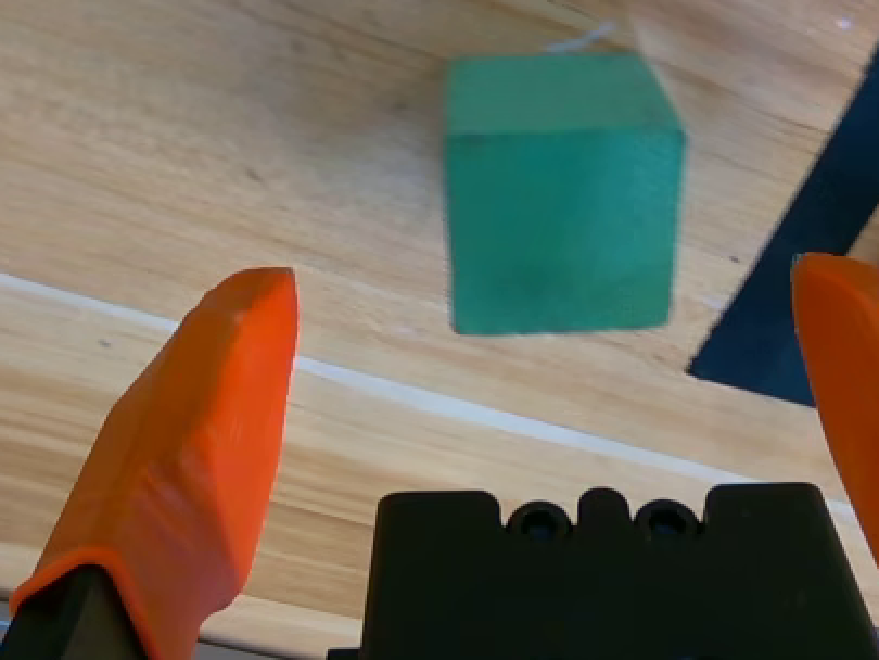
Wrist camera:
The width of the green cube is 4 cm.
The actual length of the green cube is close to 6 cm.
